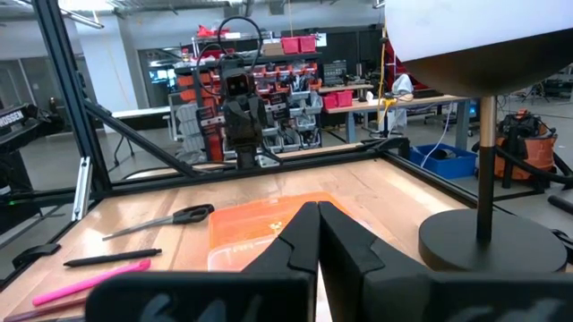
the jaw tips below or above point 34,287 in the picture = Above
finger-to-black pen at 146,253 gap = 16.8 inches
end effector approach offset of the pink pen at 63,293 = 7.7 inches
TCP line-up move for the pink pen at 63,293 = Left by 12.0 inches, then down by 9.3 inches
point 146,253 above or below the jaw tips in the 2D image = Below
